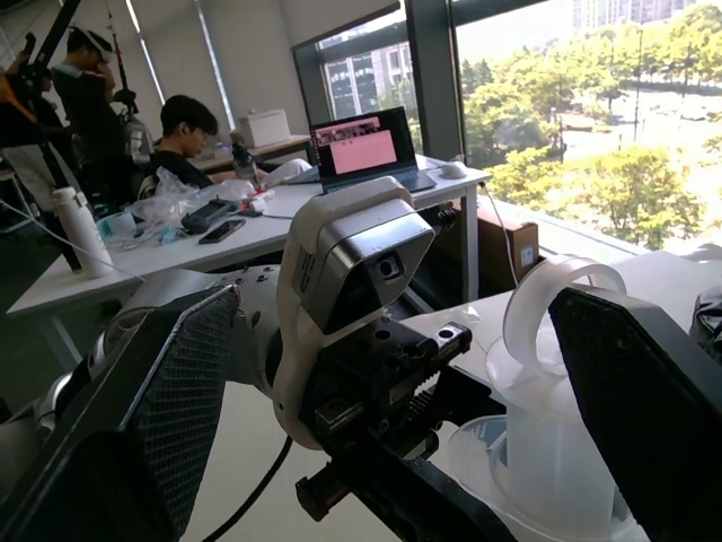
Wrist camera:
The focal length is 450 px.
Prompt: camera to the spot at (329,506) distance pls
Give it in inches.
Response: Approximately 5.9 in

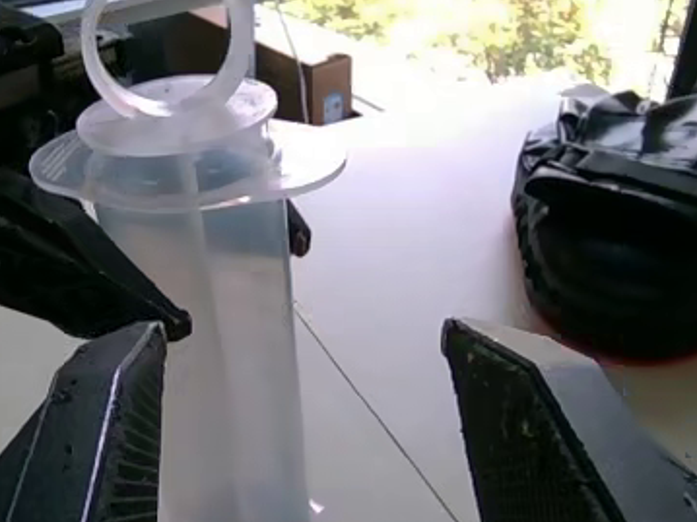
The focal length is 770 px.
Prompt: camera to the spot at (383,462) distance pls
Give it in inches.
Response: Approximately 15.4 in

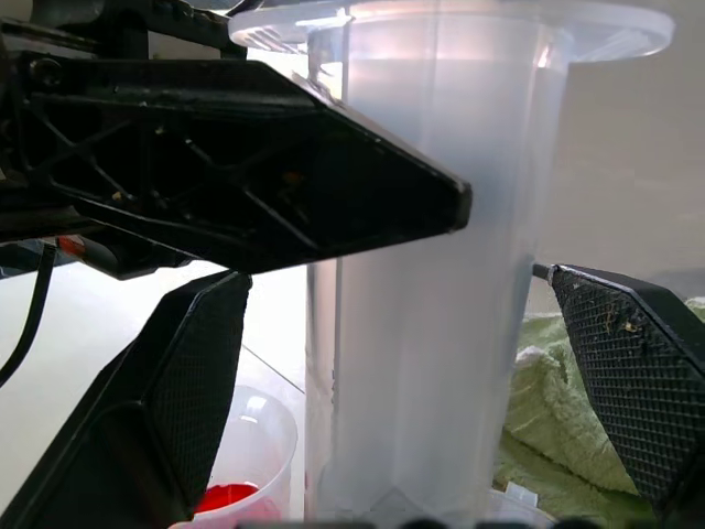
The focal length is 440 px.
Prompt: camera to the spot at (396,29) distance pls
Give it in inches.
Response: Approximately 2.7 in

